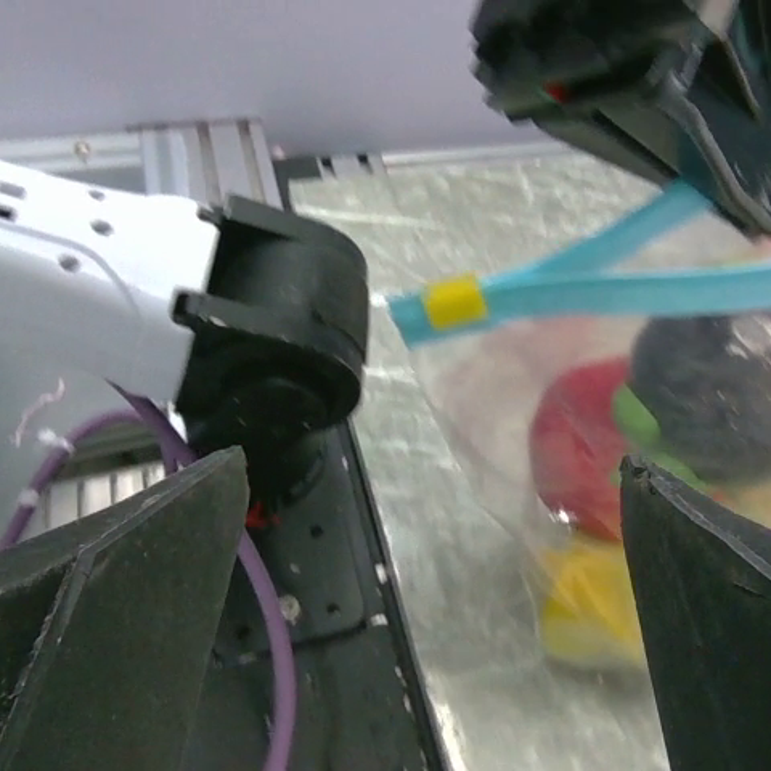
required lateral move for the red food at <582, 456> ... Right.
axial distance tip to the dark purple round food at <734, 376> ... 7.0 centimeters.
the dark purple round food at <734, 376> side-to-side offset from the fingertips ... 9.9 centimeters to the right.
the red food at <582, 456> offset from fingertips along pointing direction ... 7.0 centimeters.
